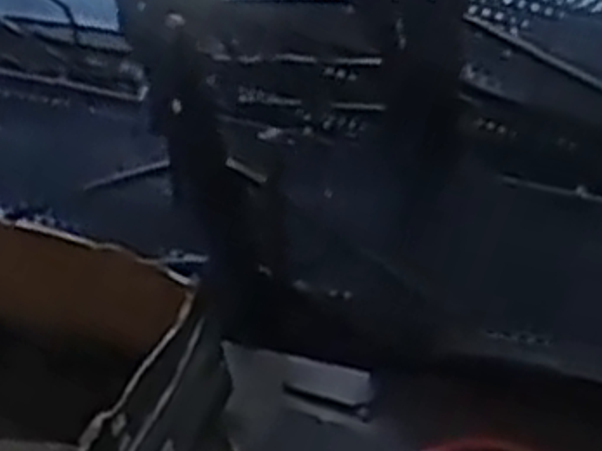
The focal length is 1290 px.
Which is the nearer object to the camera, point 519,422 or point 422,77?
point 519,422

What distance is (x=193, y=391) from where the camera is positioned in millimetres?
807

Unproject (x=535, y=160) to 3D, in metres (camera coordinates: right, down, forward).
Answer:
(0.199, -0.055, 1.124)

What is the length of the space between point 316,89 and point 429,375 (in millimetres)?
379

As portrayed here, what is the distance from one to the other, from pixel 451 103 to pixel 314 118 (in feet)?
0.57

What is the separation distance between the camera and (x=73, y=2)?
204.2 cm

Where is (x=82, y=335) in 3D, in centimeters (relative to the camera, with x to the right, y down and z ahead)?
(-15.3, 7.7, 89.4)

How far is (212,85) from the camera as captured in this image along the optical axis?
1.27 metres

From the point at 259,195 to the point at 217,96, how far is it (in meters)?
0.42

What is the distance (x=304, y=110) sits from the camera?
1.21m

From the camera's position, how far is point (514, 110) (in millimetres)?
1042

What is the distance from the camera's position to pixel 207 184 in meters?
0.87

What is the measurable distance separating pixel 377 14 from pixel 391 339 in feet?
0.80

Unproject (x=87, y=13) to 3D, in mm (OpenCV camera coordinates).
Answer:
(-336, -335, 2022)

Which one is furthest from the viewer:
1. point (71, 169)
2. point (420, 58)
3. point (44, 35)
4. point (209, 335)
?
point (44, 35)

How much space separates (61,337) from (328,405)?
194 mm

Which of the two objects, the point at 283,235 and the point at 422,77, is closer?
the point at 283,235

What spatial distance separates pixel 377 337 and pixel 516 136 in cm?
22.3

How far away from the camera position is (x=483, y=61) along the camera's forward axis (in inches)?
38.82

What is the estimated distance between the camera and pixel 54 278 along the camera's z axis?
35.07 inches

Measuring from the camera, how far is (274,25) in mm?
1072

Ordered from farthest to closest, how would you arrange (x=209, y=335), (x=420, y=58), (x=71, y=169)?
(x=71, y=169)
(x=420, y=58)
(x=209, y=335)

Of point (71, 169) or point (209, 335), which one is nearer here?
point (209, 335)
